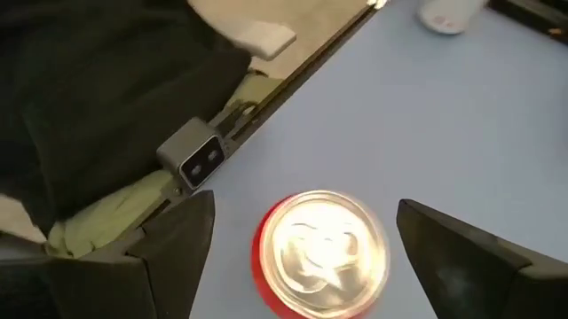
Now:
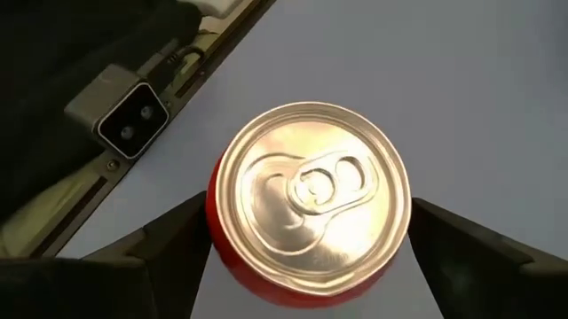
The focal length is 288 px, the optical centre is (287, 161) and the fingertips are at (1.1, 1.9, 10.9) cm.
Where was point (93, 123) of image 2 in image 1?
[177, 164]
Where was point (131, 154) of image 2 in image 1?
[195, 185]
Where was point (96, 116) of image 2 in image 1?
[180, 159]
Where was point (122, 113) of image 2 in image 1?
[196, 156]
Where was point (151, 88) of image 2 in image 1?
[219, 139]
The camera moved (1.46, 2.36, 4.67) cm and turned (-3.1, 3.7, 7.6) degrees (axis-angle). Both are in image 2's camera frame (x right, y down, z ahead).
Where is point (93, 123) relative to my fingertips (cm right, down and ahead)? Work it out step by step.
Match in image 1: (177, 164)
Lens distortion: small
Corrected for the turn = (177, 164) rotated by (3.1, -3.7, -7.6) degrees = (156, 164)
Parallax in x = 156 - 93 = 63 px
Pixels from centre = 156 - 287 = -131 px
Depth = (focal length · move right - pixels from centre · move ahead) / parallax = (288 · 1.46 - (-131) · 4.67) / 63 = (420.48 - (-611.77)) / 63 = 1032.25 / 63 = 16.4 cm
Right of the camera = (x - centre x) · depth / focal length = (93 - 287) · 16.4 / 288 = -11.0 cm
Down from the camera = (y - centre y) · depth / focal length = (123 - 161) · 16.4 / 288 = -2.2 cm
From the fingertips = (right, down, depth) - fingertips = (-11.0, -2.2, 16.4) - (1.1, 1.9, 10.9) = (-12.1, -4.1, 5.5) cm
Between the fingers? no
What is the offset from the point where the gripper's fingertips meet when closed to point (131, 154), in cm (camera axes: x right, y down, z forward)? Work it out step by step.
Match in image 1: (195, 185)
Lens distortion: small
Corrected for the turn = (195, 185) rotated by (3.1, -3.7, -7.6) degrees = (178, 183)
Parallax in x = 178 - 131 = 47 px
Pixels from centre = 178 - 287 = -109 px
Depth = (focal length · move right - pixels from centre · move ahead) / parallax = (288 · 1.46 - (-109) · 4.67) / 47 = (420.48 - (-509.03)) / 47 = 929.51 / 47 = 19.8 cm
Right of the camera = (x - centre x) · depth / focal length = (131 - 287) · 19.8 / 288 = -10.7 cm
Down from the camera = (y - centre y) · depth / focal length = (154 - 161) · 19.8 / 288 = -0.5 cm
From the fingertips = (right, down, depth) - fingertips = (-10.7, -0.5, 19.8) - (1.1, 1.9, 10.9) = (-11.8, -2.4, 8.9) cm
Between the fingers? no
